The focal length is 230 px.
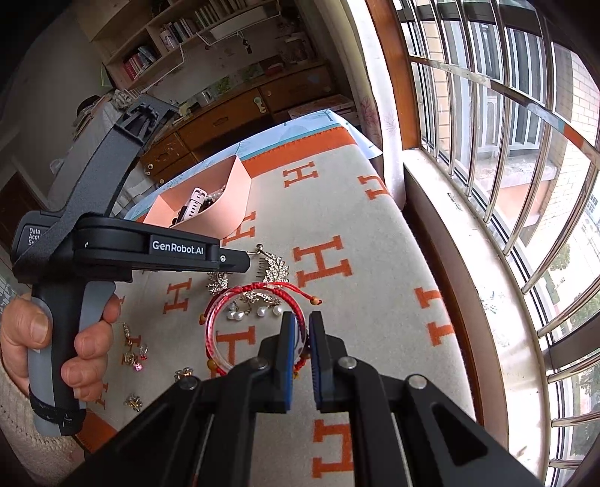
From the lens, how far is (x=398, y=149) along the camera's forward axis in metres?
0.665

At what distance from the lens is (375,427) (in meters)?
0.047

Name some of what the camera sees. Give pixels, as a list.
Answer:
- red cord bracelet [255,289]
- barred window [487,150]

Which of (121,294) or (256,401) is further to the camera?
(121,294)

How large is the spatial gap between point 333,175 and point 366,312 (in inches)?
6.90

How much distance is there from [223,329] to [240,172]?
0.210 meters

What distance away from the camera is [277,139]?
40.1 cm

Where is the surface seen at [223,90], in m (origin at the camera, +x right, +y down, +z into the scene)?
(-0.534, -1.153, 1.202)

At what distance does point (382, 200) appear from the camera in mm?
210

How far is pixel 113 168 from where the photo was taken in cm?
8.1

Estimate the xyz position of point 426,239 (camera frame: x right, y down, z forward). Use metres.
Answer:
(0.453, -0.067, 0.734)

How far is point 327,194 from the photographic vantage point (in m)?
0.245

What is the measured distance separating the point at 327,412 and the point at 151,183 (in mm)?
1605

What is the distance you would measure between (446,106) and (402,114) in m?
0.184

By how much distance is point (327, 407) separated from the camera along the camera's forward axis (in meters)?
0.066

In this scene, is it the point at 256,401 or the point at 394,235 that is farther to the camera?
the point at 394,235

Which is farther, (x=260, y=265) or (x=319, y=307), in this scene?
(x=260, y=265)

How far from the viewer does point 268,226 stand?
9.78 inches
